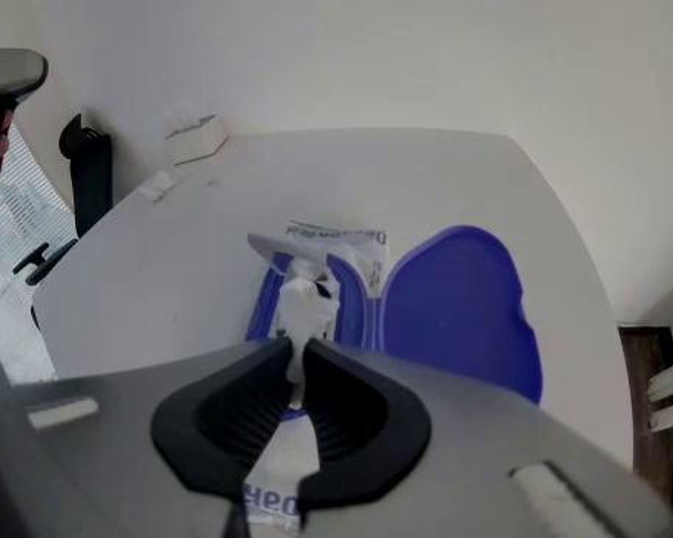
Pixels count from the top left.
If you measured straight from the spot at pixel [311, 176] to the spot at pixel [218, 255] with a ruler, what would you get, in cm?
17.4 cm

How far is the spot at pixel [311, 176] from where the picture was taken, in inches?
11.8 in

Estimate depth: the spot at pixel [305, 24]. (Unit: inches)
9.4 in

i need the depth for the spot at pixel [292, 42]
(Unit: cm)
26.8 cm

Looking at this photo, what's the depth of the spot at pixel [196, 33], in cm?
24.6 cm

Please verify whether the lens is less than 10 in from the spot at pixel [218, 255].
yep

